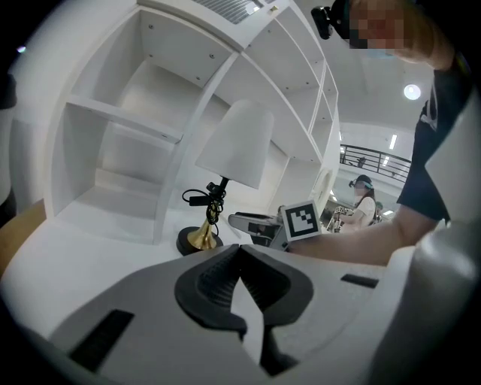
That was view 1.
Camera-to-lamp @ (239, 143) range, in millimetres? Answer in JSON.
{"value_mm": 199}
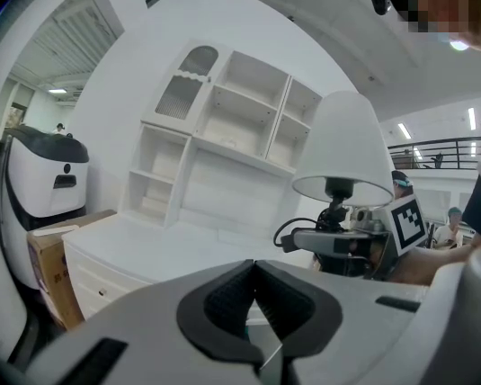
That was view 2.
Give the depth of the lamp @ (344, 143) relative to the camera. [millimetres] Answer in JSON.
{"value_mm": 154}
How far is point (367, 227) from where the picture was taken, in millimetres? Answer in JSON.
{"value_mm": 141}
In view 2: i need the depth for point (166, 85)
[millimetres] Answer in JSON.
{"value_mm": 595}
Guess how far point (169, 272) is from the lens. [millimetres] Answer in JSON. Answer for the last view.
{"value_mm": 406}
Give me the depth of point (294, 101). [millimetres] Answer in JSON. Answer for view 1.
{"value_mm": 488}
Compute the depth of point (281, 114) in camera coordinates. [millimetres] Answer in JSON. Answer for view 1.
{"value_mm": 368}
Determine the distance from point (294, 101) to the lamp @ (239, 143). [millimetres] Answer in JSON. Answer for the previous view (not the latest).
{"value_mm": 583}
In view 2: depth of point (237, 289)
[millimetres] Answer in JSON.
{"value_mm": 80}
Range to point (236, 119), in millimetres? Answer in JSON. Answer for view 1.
{"value_mm": 201}
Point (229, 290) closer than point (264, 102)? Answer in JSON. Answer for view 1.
{"value": true}
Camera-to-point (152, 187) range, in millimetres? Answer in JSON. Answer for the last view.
{"value_mm": 874}
